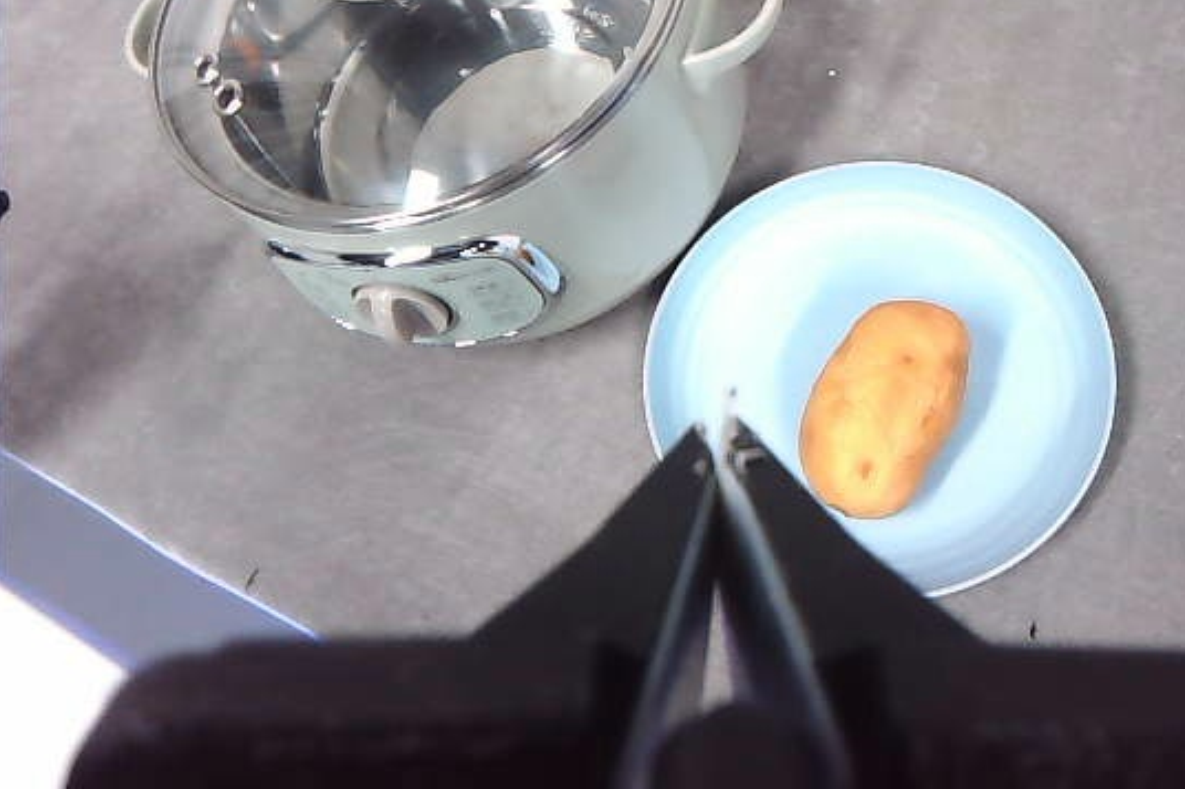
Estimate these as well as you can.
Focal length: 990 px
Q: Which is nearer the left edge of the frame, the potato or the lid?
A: the lid
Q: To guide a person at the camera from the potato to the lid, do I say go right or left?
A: left
